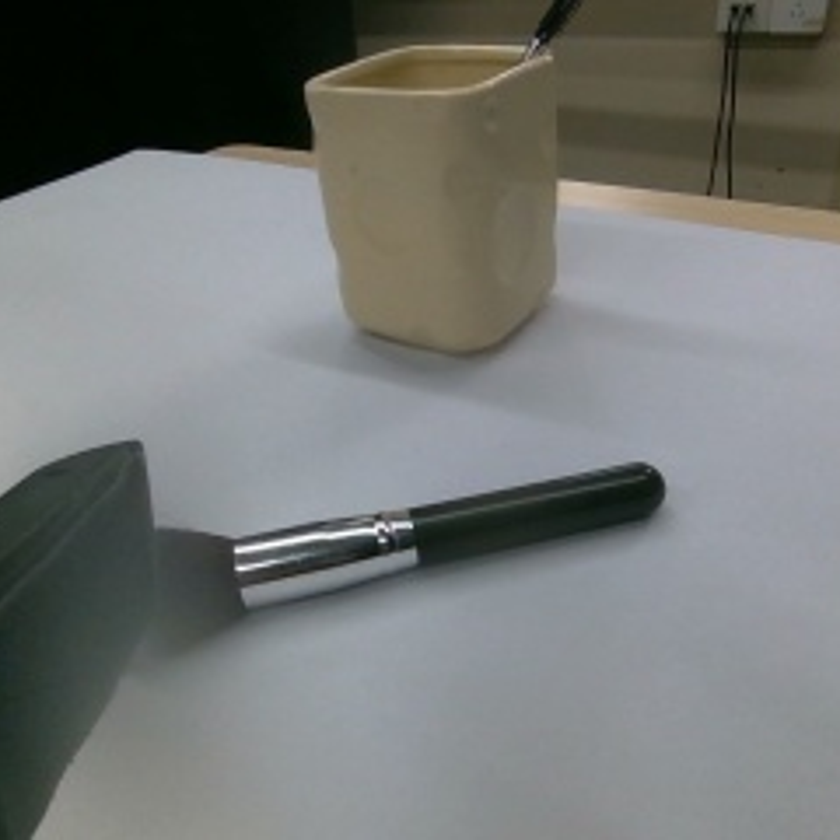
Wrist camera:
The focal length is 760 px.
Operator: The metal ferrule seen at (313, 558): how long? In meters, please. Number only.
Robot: 0.049
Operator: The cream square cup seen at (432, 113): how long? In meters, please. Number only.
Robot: 0.134
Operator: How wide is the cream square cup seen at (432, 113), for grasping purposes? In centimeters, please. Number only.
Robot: 9.6
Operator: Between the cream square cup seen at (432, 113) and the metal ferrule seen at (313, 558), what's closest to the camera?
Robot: metal ferrule
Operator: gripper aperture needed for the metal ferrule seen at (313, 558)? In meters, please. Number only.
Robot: 0.019
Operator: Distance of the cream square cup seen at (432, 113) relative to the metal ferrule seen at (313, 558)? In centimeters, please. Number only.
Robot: 15.6
